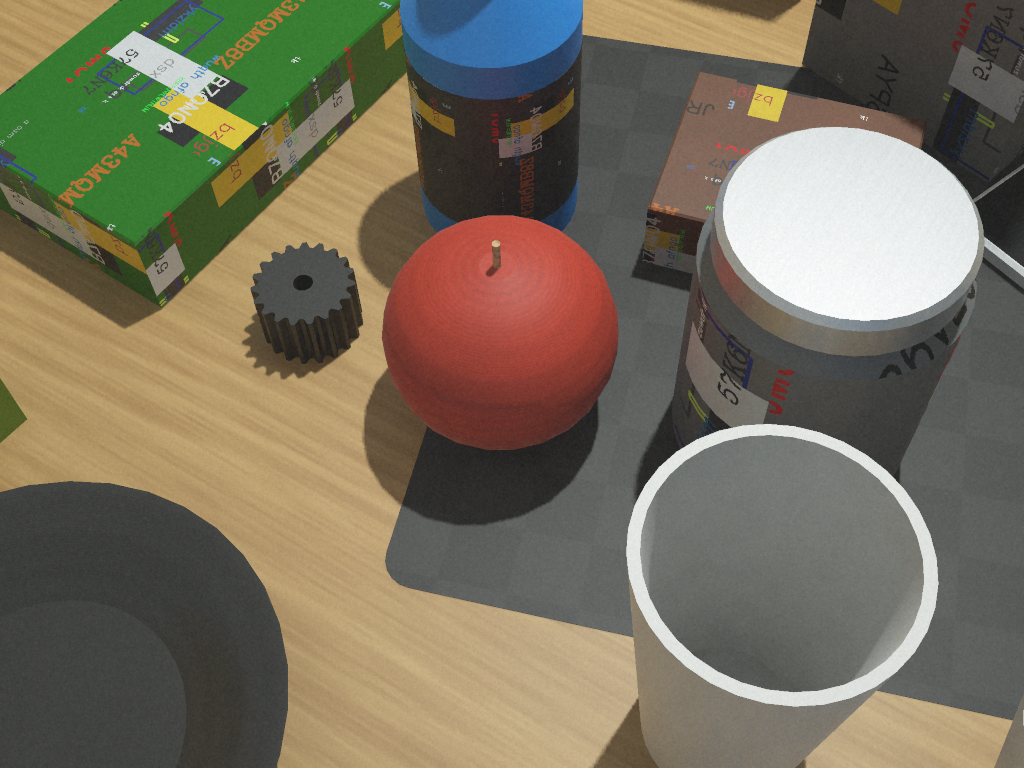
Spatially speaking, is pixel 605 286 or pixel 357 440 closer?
pixel 605 286

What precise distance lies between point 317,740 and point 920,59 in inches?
12.70

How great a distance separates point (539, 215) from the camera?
0.454 m

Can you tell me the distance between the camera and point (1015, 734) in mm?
299

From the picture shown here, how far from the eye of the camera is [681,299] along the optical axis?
454 mm

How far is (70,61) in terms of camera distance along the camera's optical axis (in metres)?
0.476

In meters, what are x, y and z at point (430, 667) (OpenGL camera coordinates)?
(-0.025, -0.086, -0.381)

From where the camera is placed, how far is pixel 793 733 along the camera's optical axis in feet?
0.923

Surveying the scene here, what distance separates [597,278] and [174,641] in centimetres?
17.0

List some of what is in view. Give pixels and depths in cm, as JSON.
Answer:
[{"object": "jar", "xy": [828, 291], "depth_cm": 32.1}]

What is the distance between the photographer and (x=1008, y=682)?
1.228 feet

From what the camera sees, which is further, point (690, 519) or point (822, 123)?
point (822, 123)

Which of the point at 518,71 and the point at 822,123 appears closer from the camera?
the point at 518,71

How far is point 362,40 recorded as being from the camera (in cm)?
48.3

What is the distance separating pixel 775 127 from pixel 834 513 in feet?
0.645

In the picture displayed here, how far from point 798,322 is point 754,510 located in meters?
0.049

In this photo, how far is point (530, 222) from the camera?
0.393 meters

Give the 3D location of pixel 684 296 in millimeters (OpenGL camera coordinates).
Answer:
(62, 32, -455)
